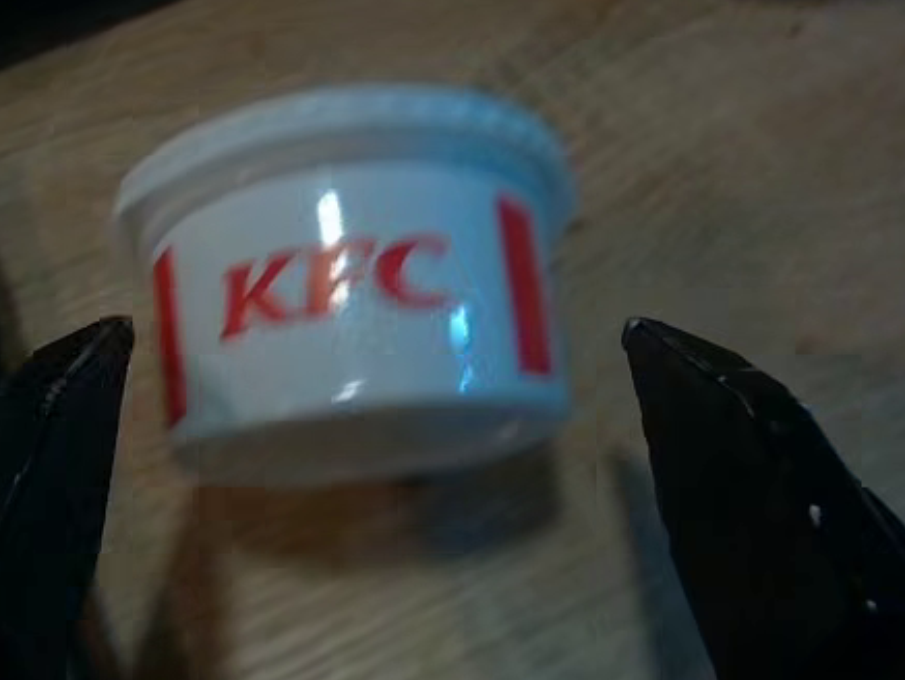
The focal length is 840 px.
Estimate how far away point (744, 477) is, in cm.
7.9
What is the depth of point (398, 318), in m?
0.098
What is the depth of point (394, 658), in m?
0.123
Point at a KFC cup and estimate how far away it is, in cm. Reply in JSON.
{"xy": [346, 243], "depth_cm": 9.9}
